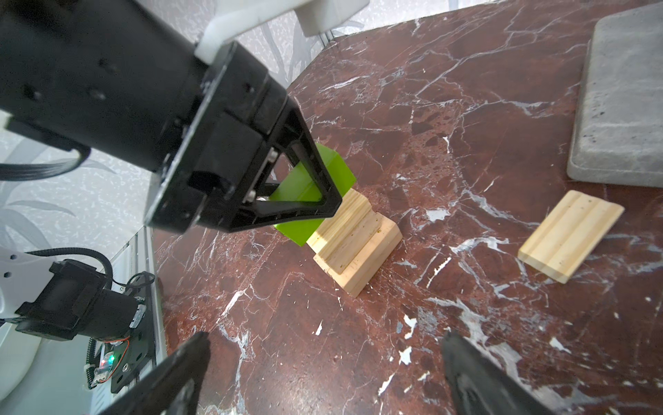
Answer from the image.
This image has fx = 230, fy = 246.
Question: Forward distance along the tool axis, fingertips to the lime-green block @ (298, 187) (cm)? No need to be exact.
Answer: 8 cm

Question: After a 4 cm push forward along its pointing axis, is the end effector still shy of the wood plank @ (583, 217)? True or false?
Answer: true

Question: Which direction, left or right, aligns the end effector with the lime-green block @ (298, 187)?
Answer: left

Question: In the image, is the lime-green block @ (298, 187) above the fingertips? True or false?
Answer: true

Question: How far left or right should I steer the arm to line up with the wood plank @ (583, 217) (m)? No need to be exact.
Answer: right 0.18 m

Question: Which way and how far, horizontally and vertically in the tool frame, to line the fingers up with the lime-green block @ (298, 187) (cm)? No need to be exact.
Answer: left 1 cm / up 3 cm

